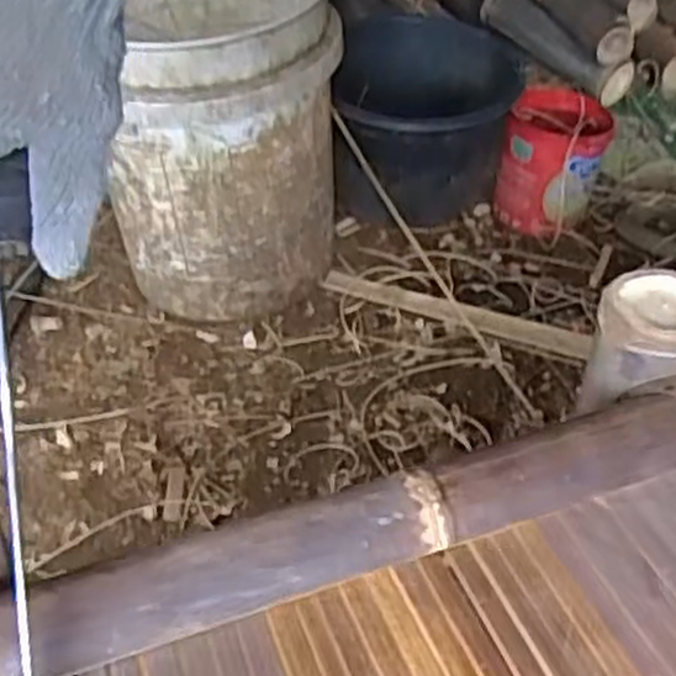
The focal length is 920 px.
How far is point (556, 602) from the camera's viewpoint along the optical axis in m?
0.420

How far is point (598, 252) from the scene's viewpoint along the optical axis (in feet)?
3.966

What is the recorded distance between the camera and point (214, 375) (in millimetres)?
1041

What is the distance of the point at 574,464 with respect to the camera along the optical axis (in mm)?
466

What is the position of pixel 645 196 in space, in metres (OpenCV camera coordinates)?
(0.441, -0.204, 1.303)

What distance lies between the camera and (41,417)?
98.7 cm

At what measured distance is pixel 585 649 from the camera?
0.401 meters

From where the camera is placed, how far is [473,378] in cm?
103.6

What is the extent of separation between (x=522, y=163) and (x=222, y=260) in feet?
1.388

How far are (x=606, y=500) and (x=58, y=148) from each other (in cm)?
31.5

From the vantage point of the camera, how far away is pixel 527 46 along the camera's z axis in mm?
1462

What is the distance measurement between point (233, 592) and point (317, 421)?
574mm

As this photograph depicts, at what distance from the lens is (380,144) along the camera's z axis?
1.124m

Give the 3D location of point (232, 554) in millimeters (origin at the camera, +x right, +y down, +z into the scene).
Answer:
(-47, 96, 418)

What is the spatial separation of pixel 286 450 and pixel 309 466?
0.032 m

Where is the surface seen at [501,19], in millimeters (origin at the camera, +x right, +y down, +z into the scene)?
(274, -536, 1505)

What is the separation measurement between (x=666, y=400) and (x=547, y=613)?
149 millimetres

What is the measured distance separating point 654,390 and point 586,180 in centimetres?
73.0
